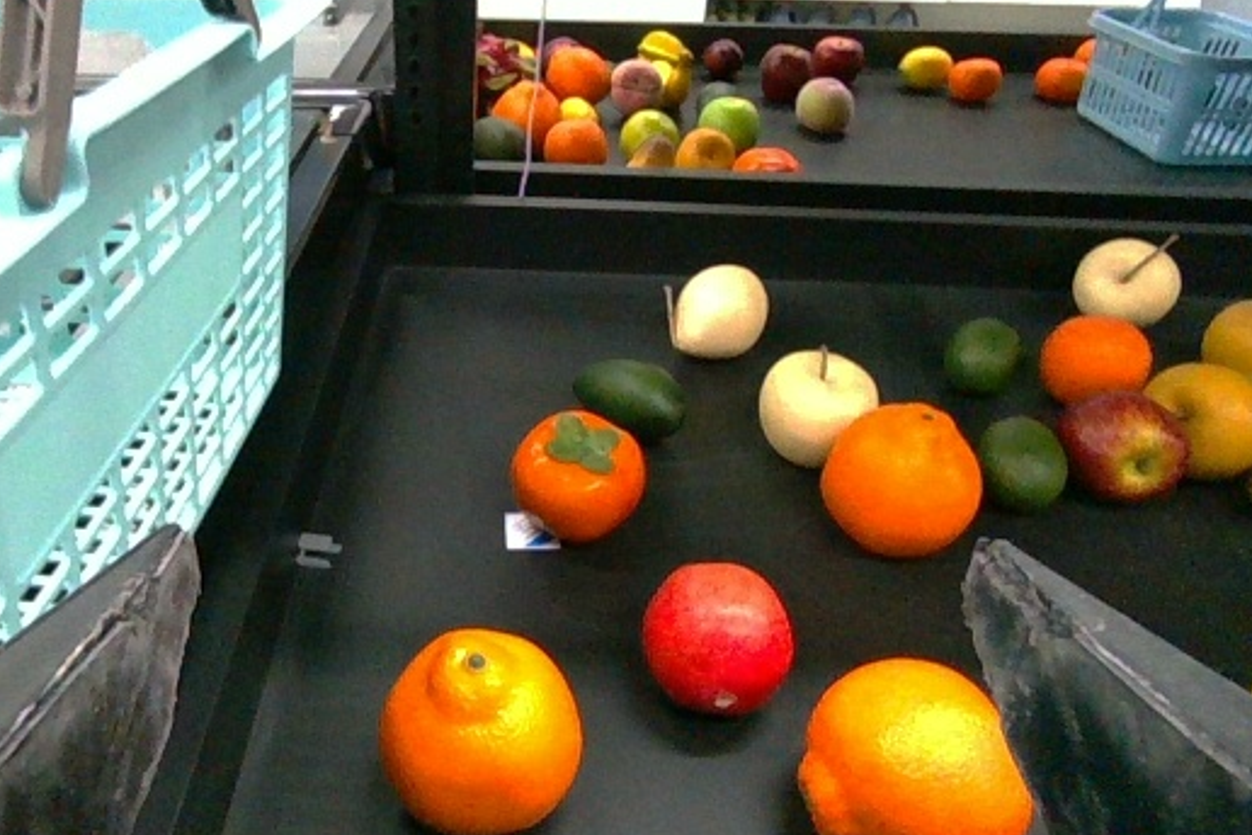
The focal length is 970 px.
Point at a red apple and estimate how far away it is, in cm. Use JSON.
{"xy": [714, 629], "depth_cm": 51.2}
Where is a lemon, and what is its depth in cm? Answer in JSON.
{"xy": [923, 66], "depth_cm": 157.5}
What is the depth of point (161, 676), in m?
0.092
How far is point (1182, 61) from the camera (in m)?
1.252
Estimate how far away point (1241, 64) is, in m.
1.234
